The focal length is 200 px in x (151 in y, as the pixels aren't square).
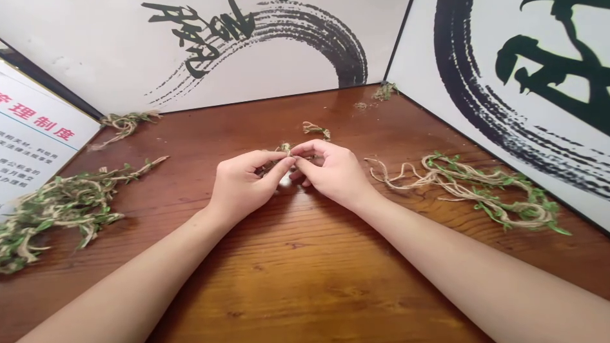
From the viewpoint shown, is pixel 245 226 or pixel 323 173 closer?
pixel 323 173

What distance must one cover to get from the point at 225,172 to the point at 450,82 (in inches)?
16.18

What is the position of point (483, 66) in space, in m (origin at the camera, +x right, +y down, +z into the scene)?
(0.256, -0.200, 0.285)

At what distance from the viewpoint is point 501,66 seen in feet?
0.87

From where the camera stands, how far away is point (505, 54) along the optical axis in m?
0.26

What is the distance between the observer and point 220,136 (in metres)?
0.40

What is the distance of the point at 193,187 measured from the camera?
0.32 meters

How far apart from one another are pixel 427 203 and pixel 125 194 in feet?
1.51

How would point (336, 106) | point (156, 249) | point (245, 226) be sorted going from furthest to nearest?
point (336, 106)
point (245, 226)
point (156, 249)

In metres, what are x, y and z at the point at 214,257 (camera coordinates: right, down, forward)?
(-0.110, 0.137, 0.257)

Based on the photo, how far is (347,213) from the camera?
284 millimetres

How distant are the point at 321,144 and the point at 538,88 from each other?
270 mm

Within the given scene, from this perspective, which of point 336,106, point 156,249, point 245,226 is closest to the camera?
point 156,249

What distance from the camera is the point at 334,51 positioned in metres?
0.40

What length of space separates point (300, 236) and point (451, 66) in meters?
0.42

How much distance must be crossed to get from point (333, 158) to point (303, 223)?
120 mm

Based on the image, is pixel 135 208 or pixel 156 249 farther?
pixel 135 208

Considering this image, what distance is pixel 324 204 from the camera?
29.6 centimetres

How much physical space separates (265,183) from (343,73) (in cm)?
40.7

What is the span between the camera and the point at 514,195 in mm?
303

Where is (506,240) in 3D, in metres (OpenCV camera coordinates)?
(0.231, 0.103, 0.263)

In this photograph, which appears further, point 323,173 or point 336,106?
point 336,106

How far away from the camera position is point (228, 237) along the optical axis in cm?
27.3
